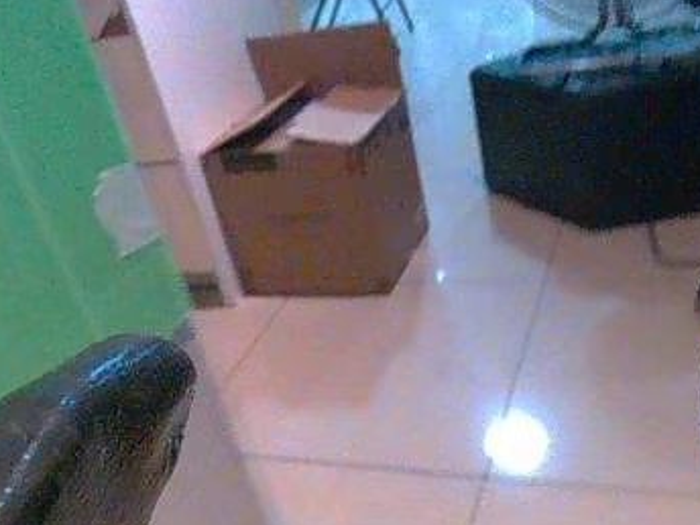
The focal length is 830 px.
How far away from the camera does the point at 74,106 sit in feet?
1.249

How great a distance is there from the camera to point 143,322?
0.426 m

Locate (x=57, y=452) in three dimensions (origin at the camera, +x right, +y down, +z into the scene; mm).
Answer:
(-26, 17, 72)

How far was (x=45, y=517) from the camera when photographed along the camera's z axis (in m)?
0.067

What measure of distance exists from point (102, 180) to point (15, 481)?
0.346 metres

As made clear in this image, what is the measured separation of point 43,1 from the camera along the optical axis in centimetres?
36.5

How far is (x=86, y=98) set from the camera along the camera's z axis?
1.274 feet

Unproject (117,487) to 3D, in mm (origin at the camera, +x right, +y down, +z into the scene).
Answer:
(-23, 22, 81)

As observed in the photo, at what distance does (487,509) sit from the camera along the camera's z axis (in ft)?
3.474

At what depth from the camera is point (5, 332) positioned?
13.34 inches

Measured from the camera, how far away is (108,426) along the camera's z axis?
0.080m

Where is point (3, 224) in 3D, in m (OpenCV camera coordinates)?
(-0.140, -0.015, 0.340)

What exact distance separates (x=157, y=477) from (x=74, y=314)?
0.300m

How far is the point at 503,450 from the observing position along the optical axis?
1.142m

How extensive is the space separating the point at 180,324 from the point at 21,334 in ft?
0.388
